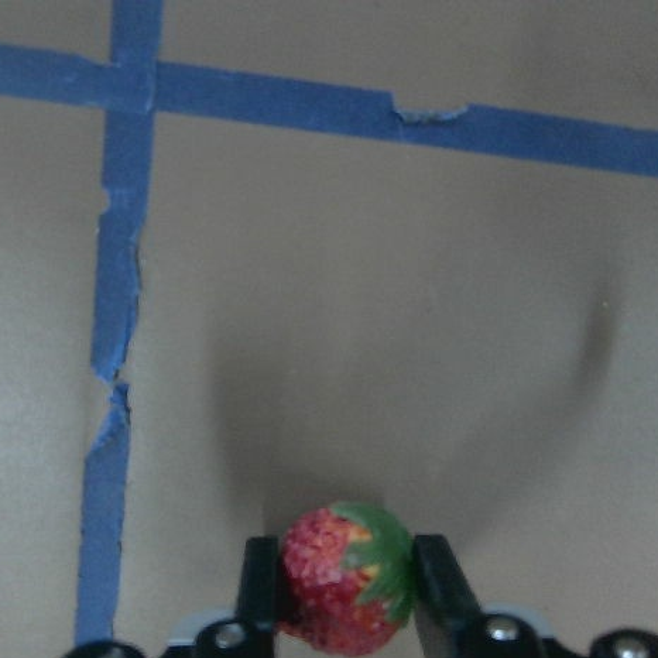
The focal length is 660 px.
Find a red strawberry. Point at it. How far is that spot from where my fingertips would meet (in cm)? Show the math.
Where the fingertips would meet: at (345, 577), depth ≈ 16.0 cm
Red strawberry: at (345, 551), depth ≈ 13.3 cm
Forward = object depth - fingertip depth = 13.3 - 16.0 = -2.7 cm
Right of the fingertips ≈ -0.2 cm
Down from the fingertips ≈ -1.5 cm
Straight-line distance = √(forward² + right² + down²) = √((-2.7)² + (-0.2)² + (-1.5)²) = 3.1 cm
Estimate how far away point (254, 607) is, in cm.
12.4
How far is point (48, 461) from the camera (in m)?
0.149
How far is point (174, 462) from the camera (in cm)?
15.1
